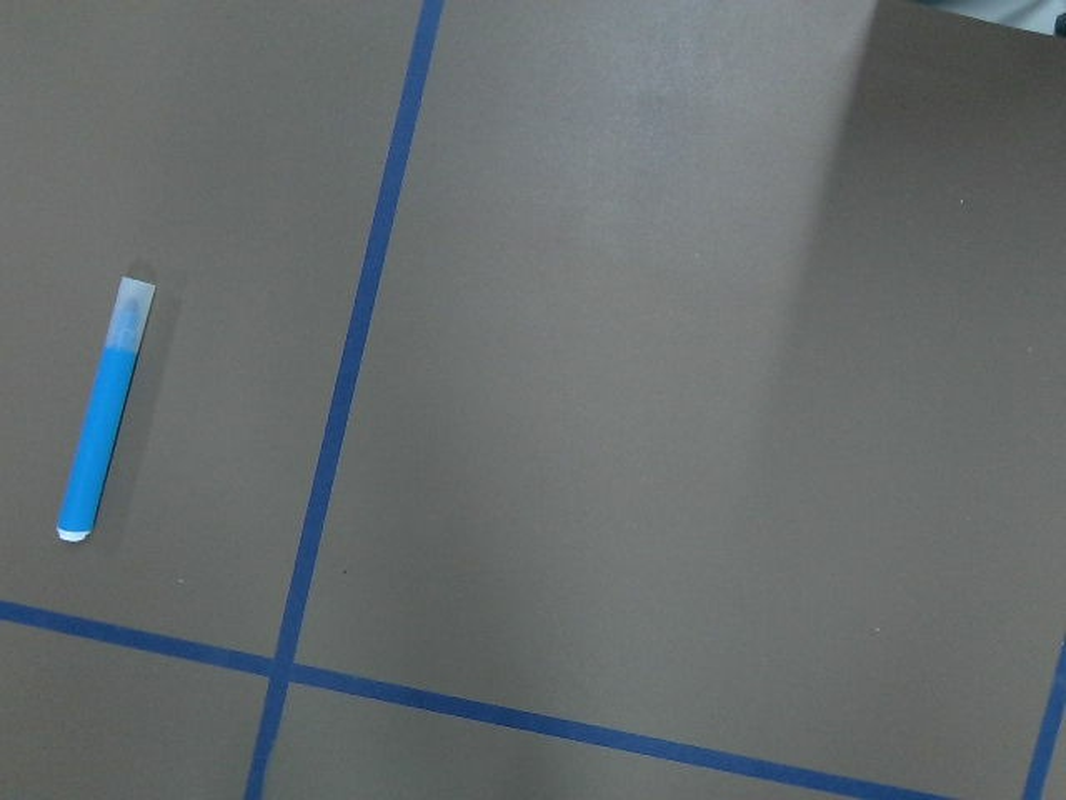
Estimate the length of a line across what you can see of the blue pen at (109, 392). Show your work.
Actual size ≈ 13.4 cm
Endpoints: (70, 542), (139, 280)
Size in pixels = √((139 − 70)² + (542 − 280)²) = 271 px
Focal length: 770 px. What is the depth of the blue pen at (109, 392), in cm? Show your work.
Distance = focal length × actual size ÷ size in pixels = 770 × 13.4 ÷ 271 = 38.1 cm
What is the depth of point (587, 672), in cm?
39.7
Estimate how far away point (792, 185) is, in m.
0.390
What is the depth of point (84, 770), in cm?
39.5
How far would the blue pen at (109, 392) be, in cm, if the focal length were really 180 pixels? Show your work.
Distance = focal length × actual size ÷ size in pixels = 180 × 13.4 ÷ 271 = 8.9 cm
